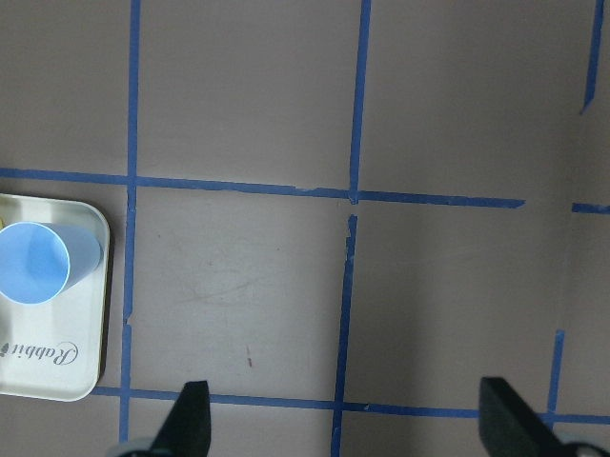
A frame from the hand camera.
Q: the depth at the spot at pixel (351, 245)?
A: around 481 millimetres
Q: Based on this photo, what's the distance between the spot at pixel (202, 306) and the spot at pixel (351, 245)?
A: around 177 millimetres
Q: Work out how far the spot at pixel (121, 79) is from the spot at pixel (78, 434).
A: around 401 millimetres
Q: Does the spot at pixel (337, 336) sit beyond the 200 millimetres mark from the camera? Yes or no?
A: yes
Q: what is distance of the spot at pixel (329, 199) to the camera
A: around 477 millimetres
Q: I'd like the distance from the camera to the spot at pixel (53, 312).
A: around 487 millimetres
